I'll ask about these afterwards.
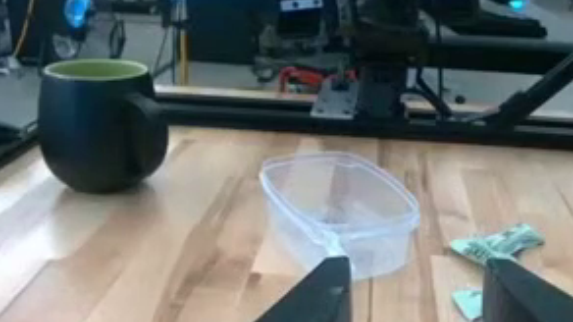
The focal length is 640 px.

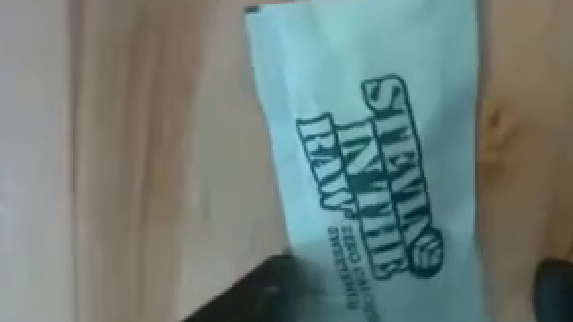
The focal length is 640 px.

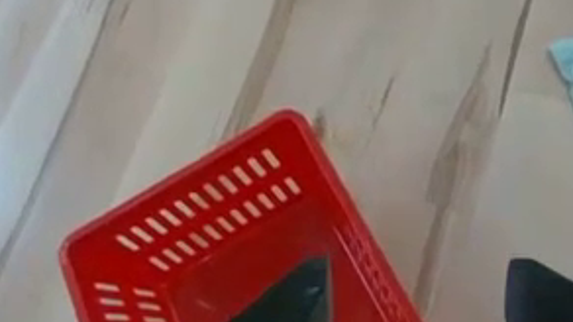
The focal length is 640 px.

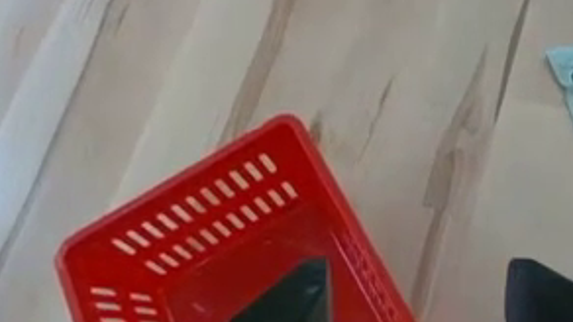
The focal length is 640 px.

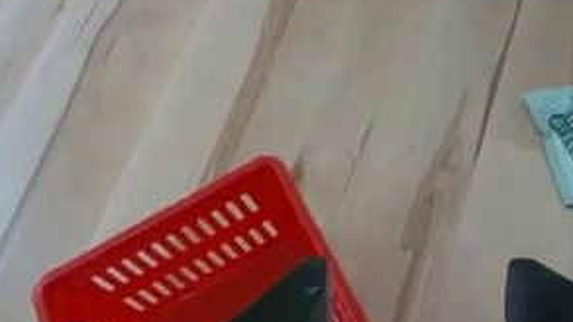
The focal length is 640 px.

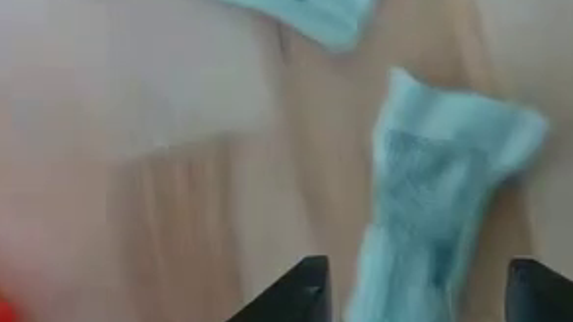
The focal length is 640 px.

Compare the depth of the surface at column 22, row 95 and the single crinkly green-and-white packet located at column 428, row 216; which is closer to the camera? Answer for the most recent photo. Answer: the single crinkly green-and-white packet located at column 428, row 216
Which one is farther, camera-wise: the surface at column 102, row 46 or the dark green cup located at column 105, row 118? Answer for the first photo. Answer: the surface at column 102, row 46
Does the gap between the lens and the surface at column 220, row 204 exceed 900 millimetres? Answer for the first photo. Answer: no
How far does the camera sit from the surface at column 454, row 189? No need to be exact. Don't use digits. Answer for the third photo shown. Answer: two hundred eighty-two millimetres
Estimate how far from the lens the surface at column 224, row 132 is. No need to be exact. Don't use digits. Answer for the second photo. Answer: ninety-seven millimetres
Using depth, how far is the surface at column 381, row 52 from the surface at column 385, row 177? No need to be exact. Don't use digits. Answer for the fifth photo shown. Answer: seventy-two millimetres
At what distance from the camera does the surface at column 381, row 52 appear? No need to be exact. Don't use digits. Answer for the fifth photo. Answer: three hundred thirty-four millimetres
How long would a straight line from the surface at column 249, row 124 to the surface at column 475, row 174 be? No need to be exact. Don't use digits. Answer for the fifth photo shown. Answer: one hundred nineteen millimetres
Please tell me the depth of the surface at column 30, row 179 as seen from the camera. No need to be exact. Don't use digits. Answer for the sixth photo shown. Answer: one hundred forty-nine millimetres
